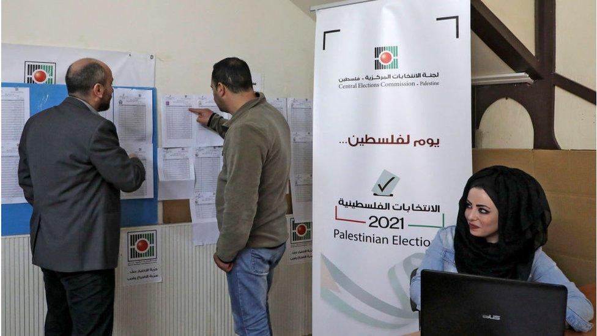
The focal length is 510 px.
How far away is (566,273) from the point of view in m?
2.36

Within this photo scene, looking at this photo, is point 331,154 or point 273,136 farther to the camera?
point 331,154

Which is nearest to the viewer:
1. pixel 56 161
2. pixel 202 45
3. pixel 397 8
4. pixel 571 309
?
pixel 571 309

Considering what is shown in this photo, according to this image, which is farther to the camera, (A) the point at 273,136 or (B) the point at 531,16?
(B) the point at 531,16

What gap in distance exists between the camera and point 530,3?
2.55 metres

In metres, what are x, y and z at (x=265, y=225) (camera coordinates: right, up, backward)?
(-0.14, -0.25, -2.22)

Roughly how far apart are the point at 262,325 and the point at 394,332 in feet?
2.26

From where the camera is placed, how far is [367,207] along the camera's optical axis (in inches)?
99.5

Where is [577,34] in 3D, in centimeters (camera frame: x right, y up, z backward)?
(132, 63, -239)

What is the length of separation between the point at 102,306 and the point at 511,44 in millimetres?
2266

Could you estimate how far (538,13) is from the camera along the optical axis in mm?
2531

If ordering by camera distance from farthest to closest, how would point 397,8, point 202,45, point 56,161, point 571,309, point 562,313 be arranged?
point 202,45, point 397,8, point 56,161, point 571,309, point 562,313

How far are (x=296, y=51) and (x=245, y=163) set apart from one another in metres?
1.38

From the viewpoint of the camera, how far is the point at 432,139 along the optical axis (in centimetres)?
238

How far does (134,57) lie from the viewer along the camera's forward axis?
2699mm

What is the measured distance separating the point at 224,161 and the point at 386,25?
105cm

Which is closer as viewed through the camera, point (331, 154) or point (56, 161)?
point (56, 161)

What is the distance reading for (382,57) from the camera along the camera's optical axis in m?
2.48

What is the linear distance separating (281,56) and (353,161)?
0.97 m

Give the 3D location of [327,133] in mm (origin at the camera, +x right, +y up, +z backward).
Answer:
(151, 181, -2631)

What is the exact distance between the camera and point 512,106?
9.03 feet

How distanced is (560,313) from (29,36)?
2.52 m

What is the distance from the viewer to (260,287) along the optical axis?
2.23 meters
